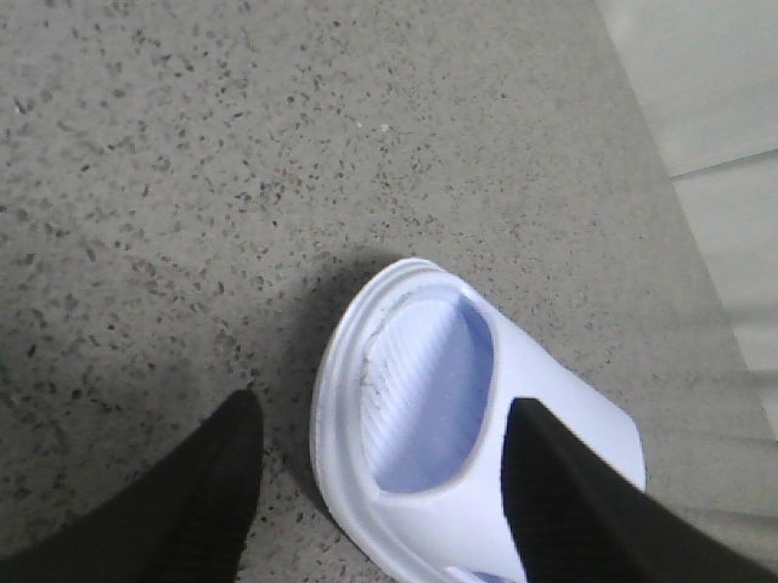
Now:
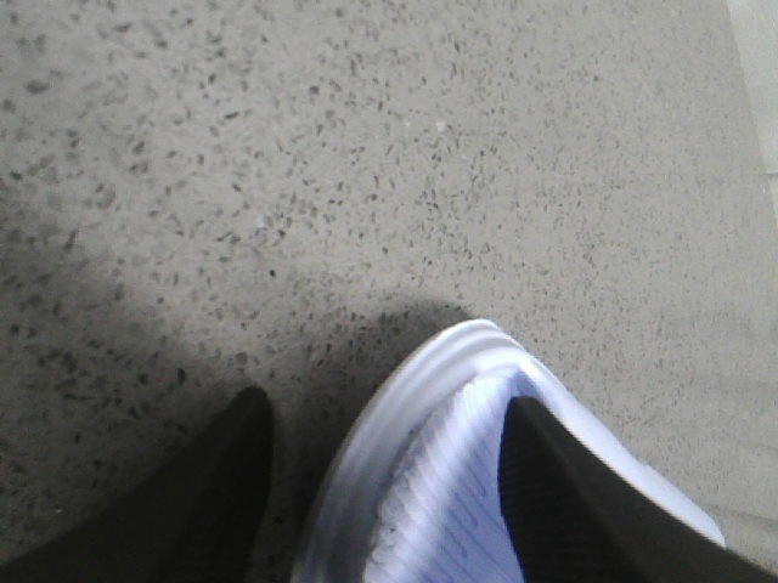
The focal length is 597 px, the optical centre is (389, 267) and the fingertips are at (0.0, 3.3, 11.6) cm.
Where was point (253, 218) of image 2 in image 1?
[258, 184]
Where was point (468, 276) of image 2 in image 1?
[418, 238]
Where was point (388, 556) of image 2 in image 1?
[377, 415]
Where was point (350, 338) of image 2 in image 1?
[334, 275]
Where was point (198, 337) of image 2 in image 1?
[230, 261]
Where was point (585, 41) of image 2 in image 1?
[490, 68]
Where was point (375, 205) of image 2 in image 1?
[342, 181]
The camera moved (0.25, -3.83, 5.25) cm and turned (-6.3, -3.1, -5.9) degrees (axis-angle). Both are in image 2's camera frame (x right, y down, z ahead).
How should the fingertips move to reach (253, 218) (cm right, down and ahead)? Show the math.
Match in image 1: (258, 184)
Lens distortion: small
Corrected for the turn = (258, 184) rotated by (6.3, 3.1, 5.9) degrees = (302, 105)
Disparity in y = 105 - 218 = -113 px
Pixels from centre = 105 - 267 = -162 px
Depth = (focal length * move down - pixels from centre * move ahead) / disparity = (597 * (-3.83) - (-162) * 5.25) / (-113) = (-2286.51 - (-850.5)) / (-113) = -1436.01 / (-113) = 12.7 cm
Right of the camera = (x - centre x) * depth / focal length = (253 - 389) * 12.7 / 597 = -2.9 cm
Down from the camera = (y - centre y) * depth / focal length = (218 - 267) * 12.7 / 597 = -1.0 cm
From the fingertips = (right, down, depth) - fingertips = (-2.9, -1.0, 12.7) - (0.0, 3.3, 11.6) = (-2.9, -4.3, 1.1) cm
Between the fingers? no
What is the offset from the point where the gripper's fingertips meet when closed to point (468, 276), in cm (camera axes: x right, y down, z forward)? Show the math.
Match in image 1: (418, 238)
Lens distortion: small
Corrected for the turn = (418, 238) rotated by (6.3, 3.1, 5.9) degrees = (457, 176)
Disparity in y = 176 - 276 = -100 px
Pixels from centre = 176 - 267 = -91 px
Depth = (focal length * move down - pixels from centre * move ahead) / disparity = (597 * (-3.83) - (-91) * 5.25) / (-100) = (-2286.51 - (-477.75)) / (-100) = -1808.76 / (-100) = 18.1 cm
Right of the camera = (x - centre x) * depth / focal length = (468 - 389) * 18.1 / 597 = 2.4 cm
Down from the camera = (y - centre y) * depth / focal length = (276 - 267) * 18.1 / 597 = 0.3 cm
From the fingertips = (right, down, depth) - fingertips = (2.4, 0.3, 18.1) - (0.0, 3.3, 11.6) = (2.4, -3.0, 6.5) cm
Between the fingers? no
